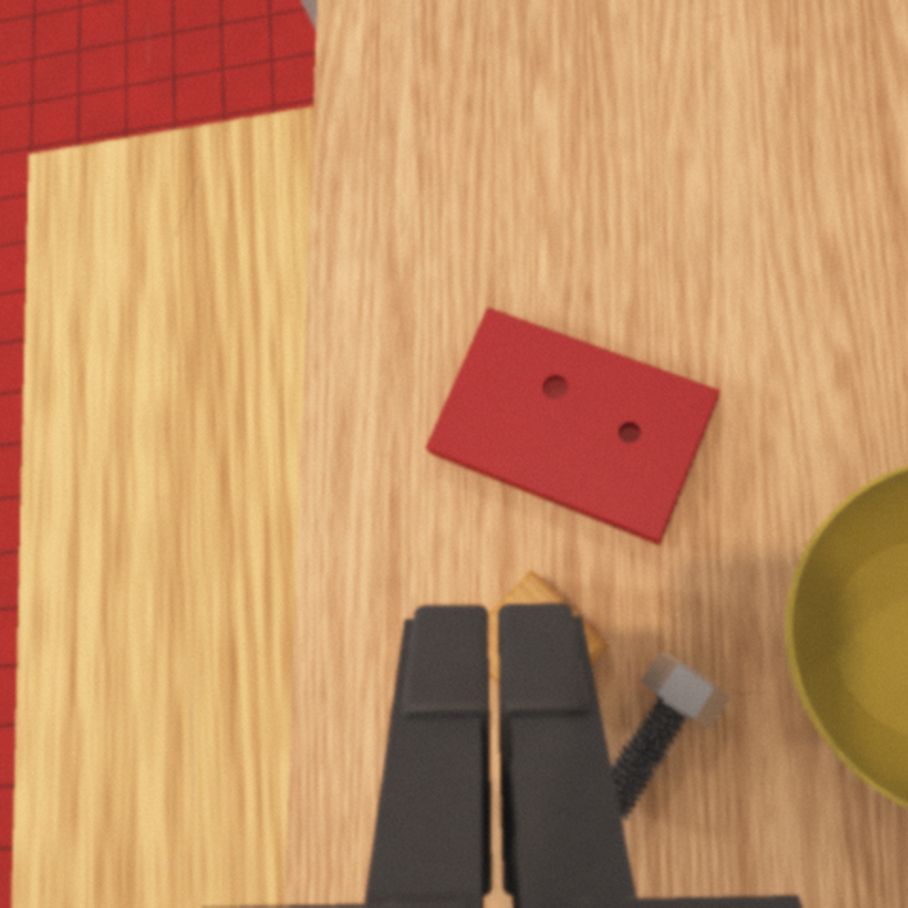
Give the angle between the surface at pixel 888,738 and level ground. 44 degrees
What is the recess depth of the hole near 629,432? 6mm
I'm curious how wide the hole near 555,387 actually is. 7mm
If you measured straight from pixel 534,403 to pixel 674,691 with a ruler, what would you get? 89mm
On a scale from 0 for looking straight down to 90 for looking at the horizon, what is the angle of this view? 16 degrees
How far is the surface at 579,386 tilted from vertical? 90 degrees
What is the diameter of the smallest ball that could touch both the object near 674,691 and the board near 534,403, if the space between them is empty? 30mm
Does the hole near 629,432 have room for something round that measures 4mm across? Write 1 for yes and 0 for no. 1
